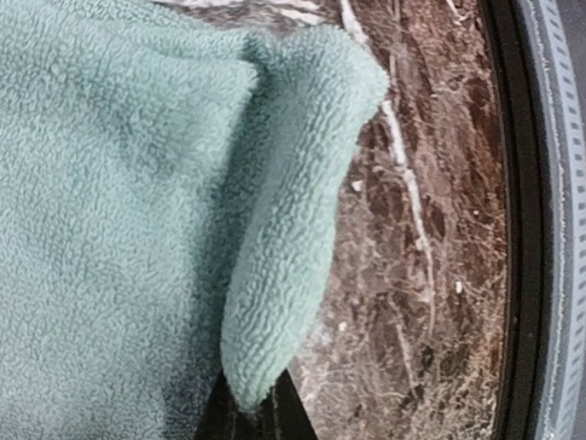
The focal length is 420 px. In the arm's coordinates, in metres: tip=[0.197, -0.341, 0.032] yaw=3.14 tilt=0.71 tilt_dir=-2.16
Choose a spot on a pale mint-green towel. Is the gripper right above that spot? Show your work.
Pale mint-green towel: pixel (105, 173)
Spot straight below the gripper: (225, 361)
Error right in the picture ≈ -0.035 m
Error up in the picture ≈ 0.051 m
Picture right, in the arm's axes = (cos(yaw), sin(yaw)) = (cos(3.14), sin(3.14)) = (-1.000, 0.002)
Picture up, in the arm's axes = (-sin(yaw), cos(yaw)) = (-0.002, -1.000)
Move = error right × picture right + error up × picture up = -0.035 × (-1.000, 0.002) + 0.051 × (-0.002, -1.000) = (0.035, -0.051) m
Target = tip + move = (0.197, -0.341) + (0.035, -0.051) = (0.232, -0.392) m
Length of the move = √(0.035² + (-0.051)²) = 0.062 m
Lined up (within 0.02 m)? 0.062 ≥ 0.02, so no
